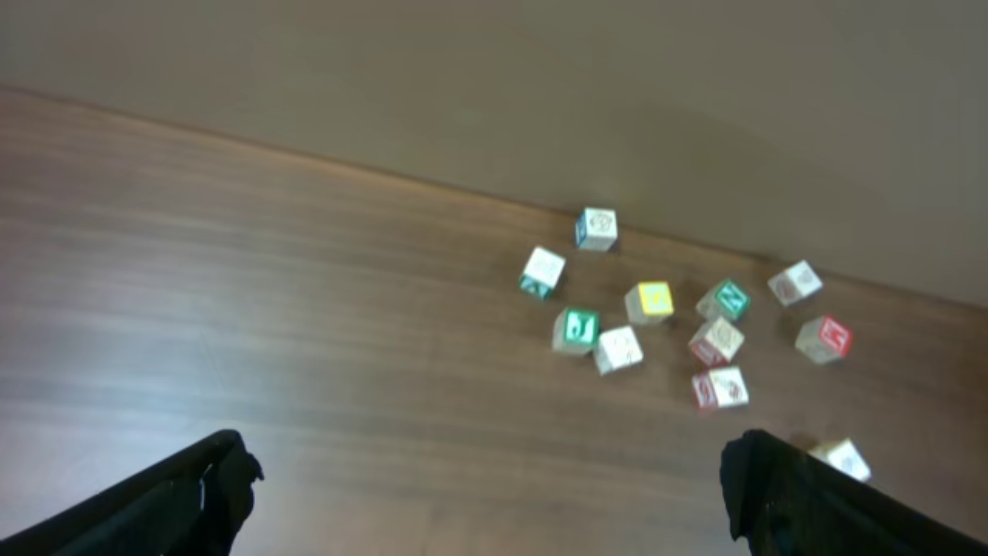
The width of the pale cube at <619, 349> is 3.7 centimetres.
